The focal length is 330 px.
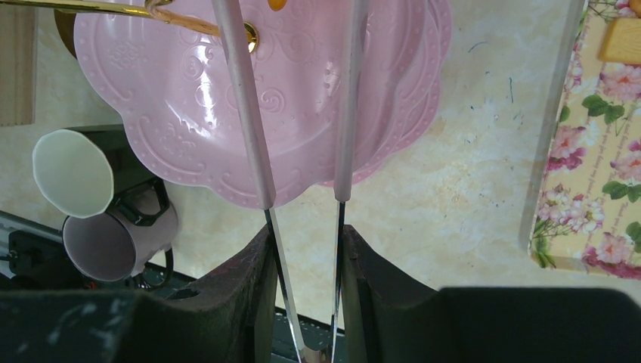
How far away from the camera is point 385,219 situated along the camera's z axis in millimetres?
375

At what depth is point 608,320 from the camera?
1.26 inches

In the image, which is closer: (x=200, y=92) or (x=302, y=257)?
(x=200, y=92)

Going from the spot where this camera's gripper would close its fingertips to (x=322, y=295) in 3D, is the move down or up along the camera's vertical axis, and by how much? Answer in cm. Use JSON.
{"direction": "down", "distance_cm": 12.2}

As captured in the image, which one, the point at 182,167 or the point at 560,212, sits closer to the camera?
the point at 182,167

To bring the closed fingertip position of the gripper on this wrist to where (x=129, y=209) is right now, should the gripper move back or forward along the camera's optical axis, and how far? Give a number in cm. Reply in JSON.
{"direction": "forward", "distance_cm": 16.3}

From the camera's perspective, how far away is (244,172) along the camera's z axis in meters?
0.164

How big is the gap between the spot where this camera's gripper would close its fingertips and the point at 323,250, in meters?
0.257

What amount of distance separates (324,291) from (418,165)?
195 mm

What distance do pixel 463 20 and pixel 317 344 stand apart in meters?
0.416

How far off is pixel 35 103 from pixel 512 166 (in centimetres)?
57.3

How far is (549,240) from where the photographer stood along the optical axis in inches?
13.67

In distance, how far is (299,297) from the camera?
1.385 feet

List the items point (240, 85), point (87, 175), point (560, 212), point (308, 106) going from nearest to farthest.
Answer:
point (240, 85) → point (308, 106) → point (87, 175) → point (560, 212)

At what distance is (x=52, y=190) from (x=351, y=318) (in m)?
0.342

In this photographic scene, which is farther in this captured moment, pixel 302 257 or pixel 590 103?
pixel 302 257

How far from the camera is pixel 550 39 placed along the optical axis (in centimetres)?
30.2

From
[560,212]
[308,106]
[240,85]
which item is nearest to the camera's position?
[240,85]

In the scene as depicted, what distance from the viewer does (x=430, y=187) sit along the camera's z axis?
357 millimetres

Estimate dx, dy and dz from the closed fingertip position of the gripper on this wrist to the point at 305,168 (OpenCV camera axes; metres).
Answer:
(-0.003, -0.028, 0.007)

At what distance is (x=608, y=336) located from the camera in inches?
1.22

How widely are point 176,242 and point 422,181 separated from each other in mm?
321

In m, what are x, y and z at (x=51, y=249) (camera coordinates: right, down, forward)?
(-0.383, 0.094, 0.458)

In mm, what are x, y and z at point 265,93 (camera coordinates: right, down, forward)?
(-26, -42, 153)

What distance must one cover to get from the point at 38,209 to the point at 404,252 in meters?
0.506

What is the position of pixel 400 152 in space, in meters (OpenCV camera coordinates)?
(0.086, -0.034, 0.353)

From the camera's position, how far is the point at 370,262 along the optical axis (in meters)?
0.097
